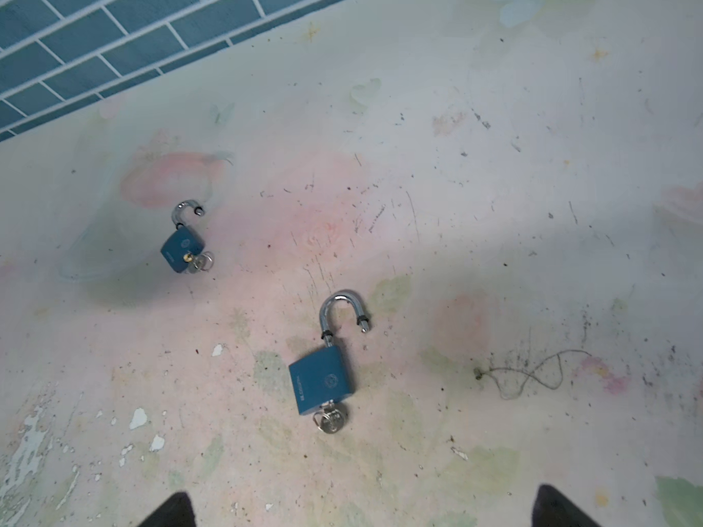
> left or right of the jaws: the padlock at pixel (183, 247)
left
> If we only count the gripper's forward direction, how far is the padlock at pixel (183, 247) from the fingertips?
11.6 in
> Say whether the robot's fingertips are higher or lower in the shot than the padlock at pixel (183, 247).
lower
